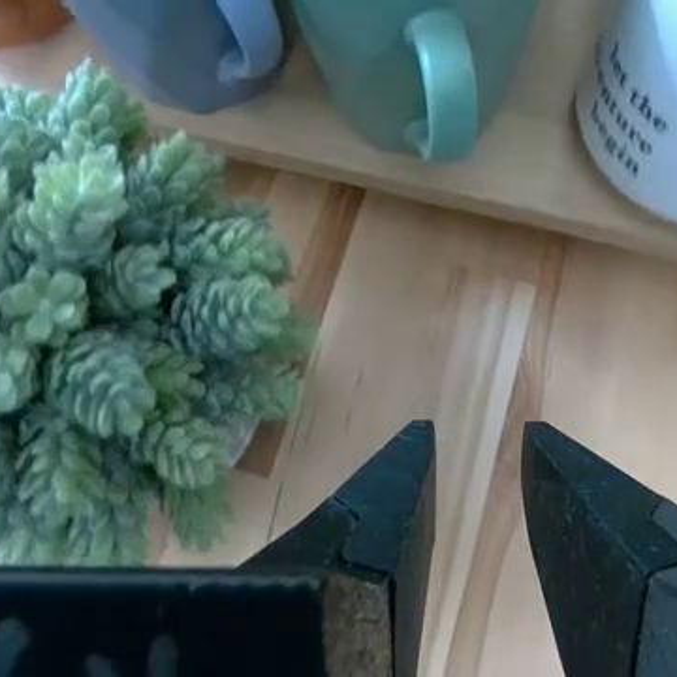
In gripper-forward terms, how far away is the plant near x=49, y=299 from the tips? 35 mm in the pointing direction.
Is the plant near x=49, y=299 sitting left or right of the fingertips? Left.
